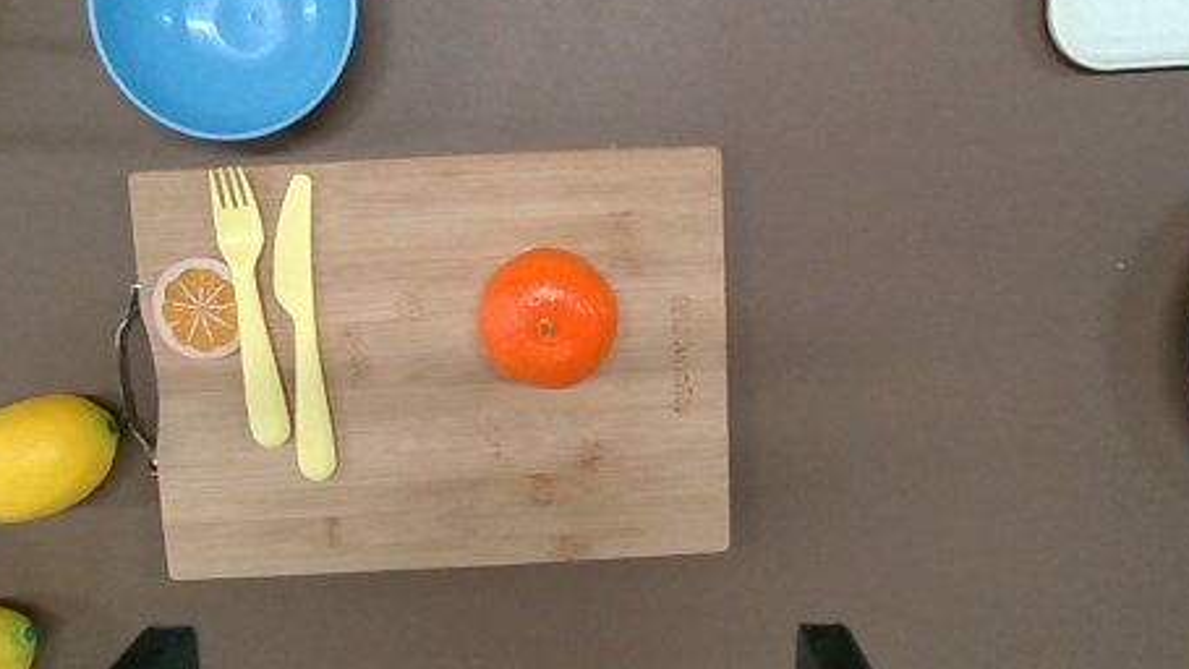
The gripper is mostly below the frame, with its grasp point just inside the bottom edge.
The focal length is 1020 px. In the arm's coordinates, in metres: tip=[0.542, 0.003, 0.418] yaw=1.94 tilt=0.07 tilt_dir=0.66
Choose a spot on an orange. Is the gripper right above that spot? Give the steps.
Orange: pixel (547, 304)
Where the gripper would land: (530, 275)
Gap right in the image ≈ 0.009 m
Gap up in the image ≈ -0.014 m
Image right, in the arm's axes = (cos(yaw), sin(yaw)) = (cos(1.94), sin(1.94)) = (-0.361, 0.933)
Image up, in the arm's axes = (-sin(yaw), cos(yaw)) = (-0.933, -0.361)
Move = gap right · image right + gap up · image up = 0.009 · (-0.361, 0.933) + (-0.014) · (-0.933, -0.361) = (0.010, 0.013) m
Goal = tip + move = (0.542, 0.003) + (0.010, 0.013) = (0.552, 0.016) m
Distance to move = √(0.010² + 0.013²) = 0.016 m
Lined up (within 0.02 m)? 0.016 < 0.02, so yes
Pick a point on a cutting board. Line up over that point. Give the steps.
Cutting board: pixel (471, 469)
Where the gripper would land: (530, 275)
Gap right in the image ≈ -0.038 m
Gap up in the image ≈ -0.119 m
Image right, in the arm's axes = (cos(yaw), sin(yaw)) = (cos(1.94), sin(1.94)) = (-0.361, 0.933)
Image up, in the arm's axes = (-sin(yaw), cos(yaw)) = (-0.933, -0.361)
Move = gap right · image right + gap up · image up = -0.038 · (-0.361, 0.933) + (-0.119) · (-0.933, -0.361) = (0.125, 0.008) m
Goal = tip + move = (0.542, 0.003) + (0.125, 0.008) = (0.667, 0.011) m
Distance to move = √(0.125² + 0.008²) = 0.125 m
Lined up to begin with (within 0.02 m)? 0.125 ≥ 0.02, so no
